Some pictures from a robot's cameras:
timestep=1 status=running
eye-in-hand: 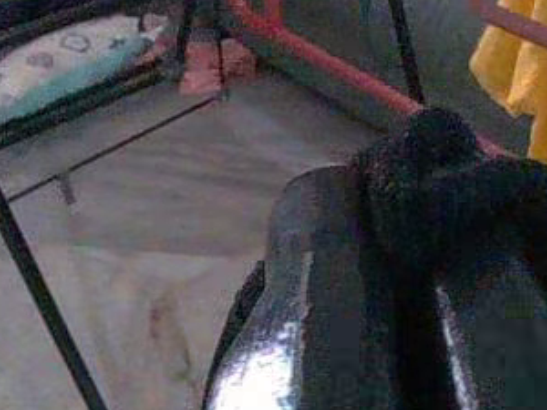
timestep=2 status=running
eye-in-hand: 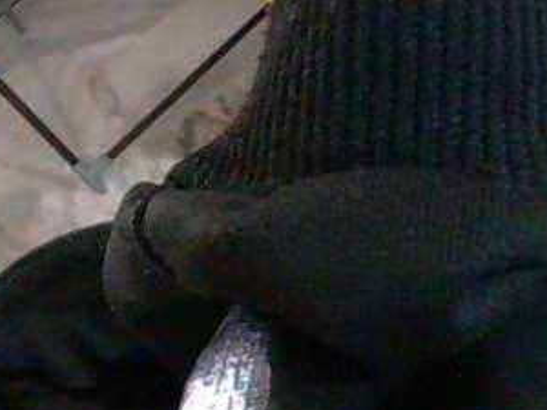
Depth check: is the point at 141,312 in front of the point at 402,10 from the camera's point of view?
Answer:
No
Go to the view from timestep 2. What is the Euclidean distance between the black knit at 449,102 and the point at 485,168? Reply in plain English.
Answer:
Somewhere around 0.6 centimeters.
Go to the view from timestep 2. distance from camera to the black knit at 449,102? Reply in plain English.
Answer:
It's roughly 6.3 centimeters from the lens.
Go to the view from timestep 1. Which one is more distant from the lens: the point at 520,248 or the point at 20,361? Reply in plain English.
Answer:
Probably the point at 20,361.
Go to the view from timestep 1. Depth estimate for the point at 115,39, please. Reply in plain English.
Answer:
Close to 144.0 centimeters.
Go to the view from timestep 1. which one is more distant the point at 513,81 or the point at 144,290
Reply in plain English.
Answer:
It's the point at 144,290.
